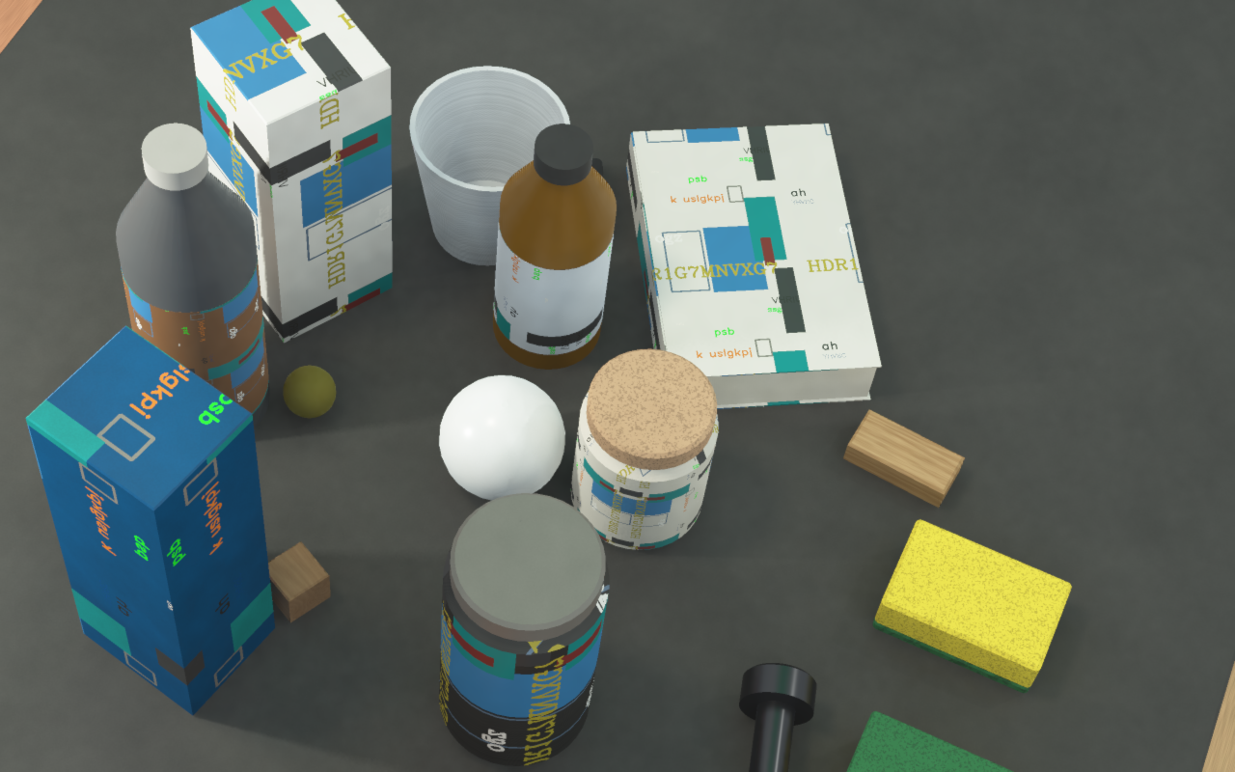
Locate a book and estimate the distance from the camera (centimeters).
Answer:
(753,262), 125.0 centimeters

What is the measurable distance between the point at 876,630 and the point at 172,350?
15.49 inches

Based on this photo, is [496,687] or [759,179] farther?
[759,179]

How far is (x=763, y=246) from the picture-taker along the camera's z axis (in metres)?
1.257

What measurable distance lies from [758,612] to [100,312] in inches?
15.87

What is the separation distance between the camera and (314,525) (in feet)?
3.857

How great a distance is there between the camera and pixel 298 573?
113.1cm

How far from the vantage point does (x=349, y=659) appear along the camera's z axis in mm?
1135

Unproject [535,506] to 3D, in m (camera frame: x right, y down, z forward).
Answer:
(-0.038, 0.055, 1.018)

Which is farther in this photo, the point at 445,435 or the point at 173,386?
the point at 445,435

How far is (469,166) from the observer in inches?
50.94

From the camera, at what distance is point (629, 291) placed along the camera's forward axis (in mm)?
1275

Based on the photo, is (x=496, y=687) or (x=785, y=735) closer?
(x=496, y=687)

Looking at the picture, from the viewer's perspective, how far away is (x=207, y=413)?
964 mm

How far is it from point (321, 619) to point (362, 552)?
0.144 ft

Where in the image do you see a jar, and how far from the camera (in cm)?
(521, 628), 98.5 cm

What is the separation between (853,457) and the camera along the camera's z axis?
1.218 metres

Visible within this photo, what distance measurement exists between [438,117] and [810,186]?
219 mm

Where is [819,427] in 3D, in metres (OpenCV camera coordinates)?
(0.113, 0.023, 1.235)
